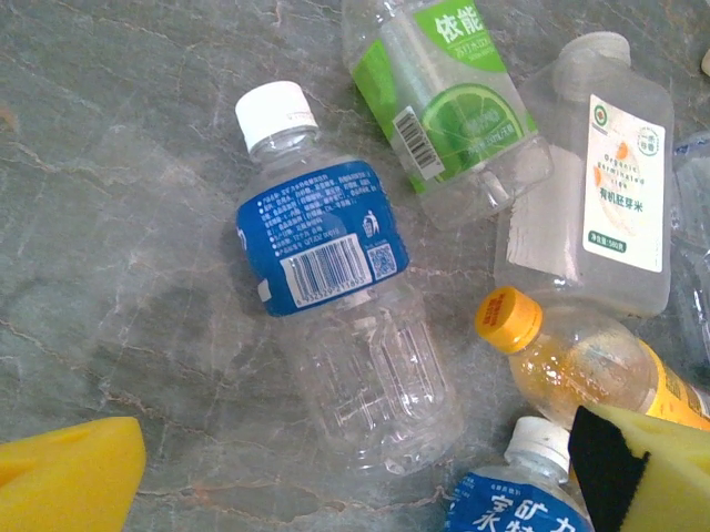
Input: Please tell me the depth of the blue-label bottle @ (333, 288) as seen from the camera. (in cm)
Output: 15.6 cm
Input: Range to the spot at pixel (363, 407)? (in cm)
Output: 16.2 cm
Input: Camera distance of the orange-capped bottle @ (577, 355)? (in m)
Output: 0.211 m
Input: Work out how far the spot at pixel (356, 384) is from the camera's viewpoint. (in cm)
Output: 16.2 cm
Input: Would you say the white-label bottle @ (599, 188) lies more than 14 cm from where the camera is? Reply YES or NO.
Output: YES
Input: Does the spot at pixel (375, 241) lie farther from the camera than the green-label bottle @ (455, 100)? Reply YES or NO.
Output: NO
